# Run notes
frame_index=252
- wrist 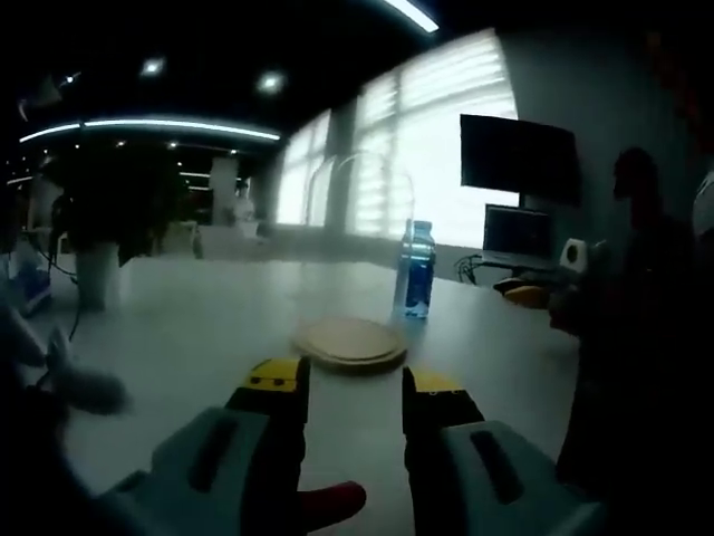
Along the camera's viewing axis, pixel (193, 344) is 26.2 cm out.
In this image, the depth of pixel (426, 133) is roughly 173.3 cm.
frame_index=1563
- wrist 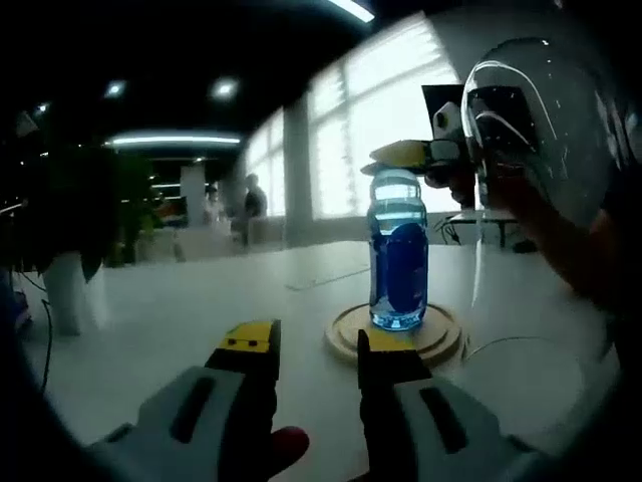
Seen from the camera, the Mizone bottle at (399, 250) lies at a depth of 20.8 cm.
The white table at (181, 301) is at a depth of 36.0 cm.
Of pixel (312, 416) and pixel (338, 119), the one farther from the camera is pixel (338, 119).
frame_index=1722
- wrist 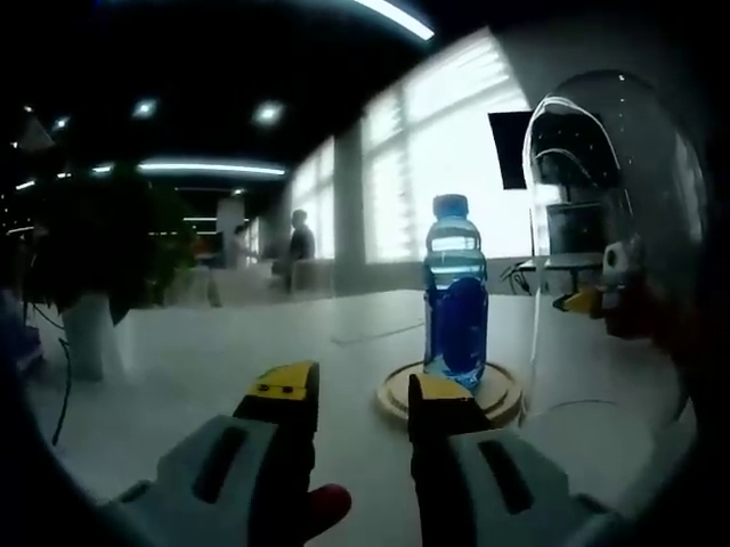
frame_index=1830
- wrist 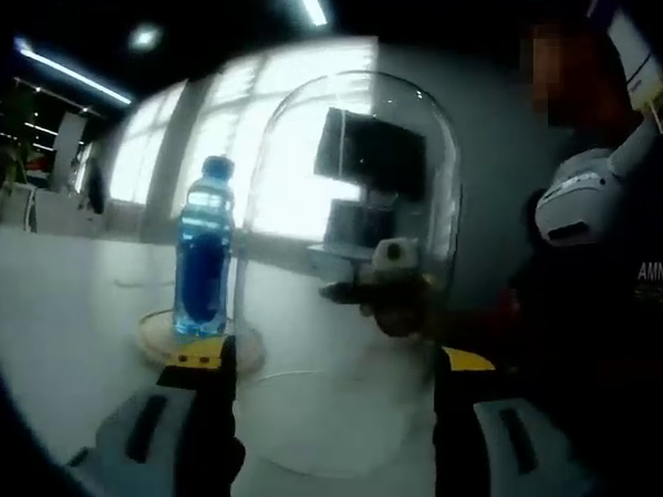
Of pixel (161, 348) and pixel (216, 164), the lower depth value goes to pixel (161, 348).
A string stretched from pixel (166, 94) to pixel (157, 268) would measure 339.8 cm.
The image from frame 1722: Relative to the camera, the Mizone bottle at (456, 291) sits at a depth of 21.9 cm.
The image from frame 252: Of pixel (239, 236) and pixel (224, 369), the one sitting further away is pixel (239, 236).
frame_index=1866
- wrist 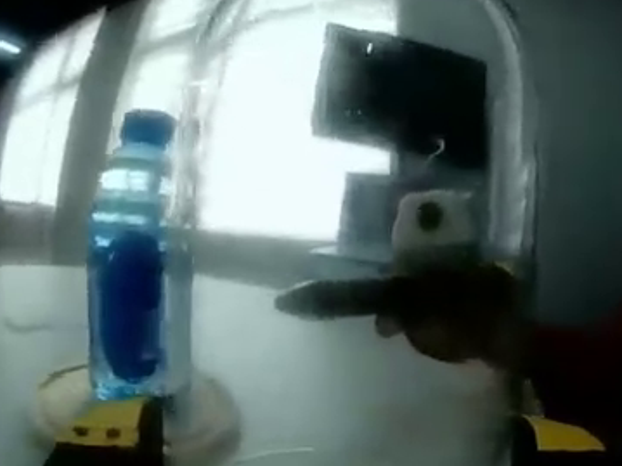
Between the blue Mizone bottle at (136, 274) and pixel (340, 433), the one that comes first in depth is the blue Mizone bottle at (136, 274).
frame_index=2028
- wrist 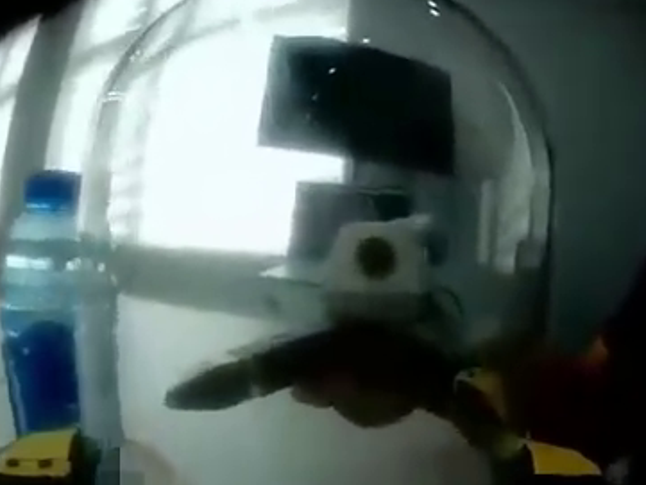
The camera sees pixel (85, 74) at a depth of 182.4 cm.
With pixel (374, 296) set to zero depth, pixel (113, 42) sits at 153.7 cm.
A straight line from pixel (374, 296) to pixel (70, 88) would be 248.9 cm long.
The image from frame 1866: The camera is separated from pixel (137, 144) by 22.5 cm.
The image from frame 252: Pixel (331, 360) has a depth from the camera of 27.4 cm.
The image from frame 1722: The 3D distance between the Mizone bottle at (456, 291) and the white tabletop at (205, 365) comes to 39.8 cm.
